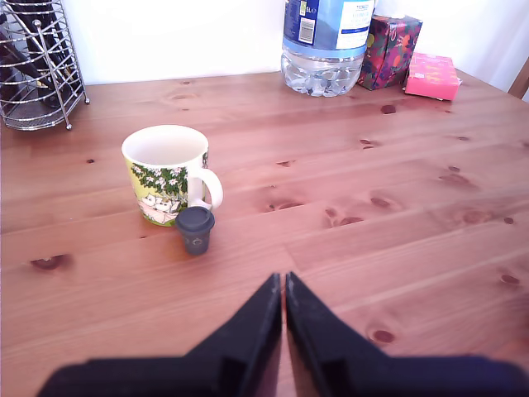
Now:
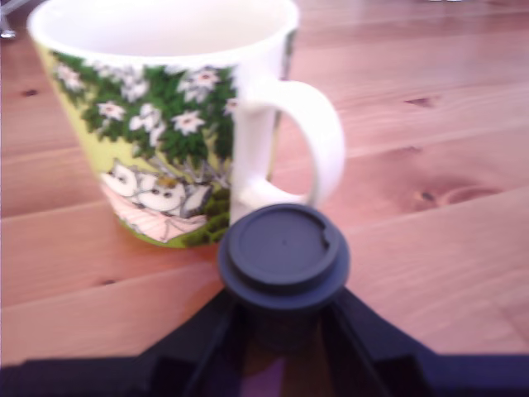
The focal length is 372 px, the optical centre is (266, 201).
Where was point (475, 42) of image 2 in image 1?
[328, 126]
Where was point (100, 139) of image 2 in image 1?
[144, 186]
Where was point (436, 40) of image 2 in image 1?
[306, 126]
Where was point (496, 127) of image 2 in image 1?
[315, 175]
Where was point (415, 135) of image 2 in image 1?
[276, 180]
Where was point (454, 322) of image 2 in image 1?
[265, 247]
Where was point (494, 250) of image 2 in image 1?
[290, 225]
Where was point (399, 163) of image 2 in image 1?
[264, 192]
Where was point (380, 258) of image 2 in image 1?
[245, 228]
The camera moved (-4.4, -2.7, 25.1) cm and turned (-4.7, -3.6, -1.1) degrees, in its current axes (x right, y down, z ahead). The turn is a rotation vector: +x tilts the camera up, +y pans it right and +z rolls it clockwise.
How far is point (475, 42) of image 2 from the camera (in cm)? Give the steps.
Match in image 1: (328, 126)
Lens distortion: small
With the camera's turn undone = (328, 126) rotated by (4.7, 3.6, 1.1) degrees = (356, 94)
Disparity in x = 356 - 475 = -119 px
Pixels from centre = 356 - 266 = 90 px
Depth = (focal length * move right - pixels from centre * move ahead) / disparity = (372 * (-4.4) - 90 * 25.1) / (-119) = (-1636.8 - 2259) / (-119) = -3895.8 / (-119) = 32.7 cm
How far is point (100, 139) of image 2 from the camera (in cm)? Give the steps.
Match in image 1: (144, 186)
Lens distortion: small
With the camera's turn undone = (144, 186) rotated by (4.7, 3.6, 1.1) degrees = (169, 154)
Disparity in x = 169 - 100 = 69 px
Pixels from centre = 169 - 266 = -97 px
Depth = (focal length * move right - pixels from centre * move ahead) / disparity = (372 * (-4.4) - (-97) * 25.1) / 69 = (-1636.8 - (-2434.7)) / 69 = 797.9 / 69 = 11.6 cm
